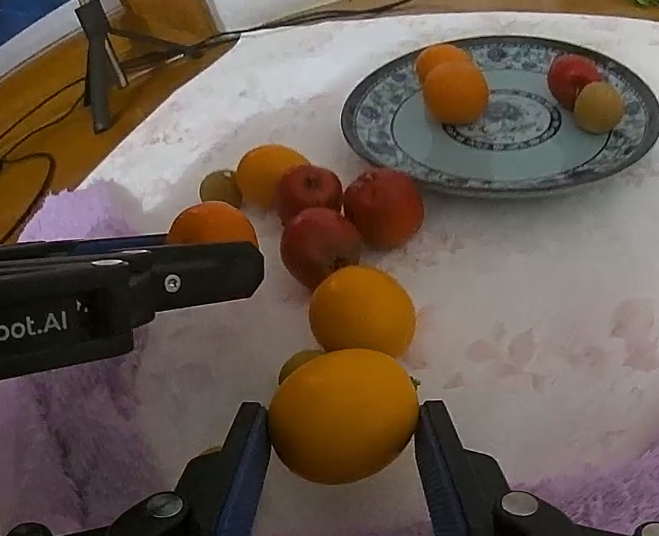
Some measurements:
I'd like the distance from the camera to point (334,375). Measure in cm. about 11.1 centimetres
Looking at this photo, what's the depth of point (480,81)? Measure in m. about 0.227 metres
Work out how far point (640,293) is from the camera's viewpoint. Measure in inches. about 6.0 inches
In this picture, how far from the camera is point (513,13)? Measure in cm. about 37.3 centimetres
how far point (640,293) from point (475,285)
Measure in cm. about 6.6 centimetres
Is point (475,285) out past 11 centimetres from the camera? yes
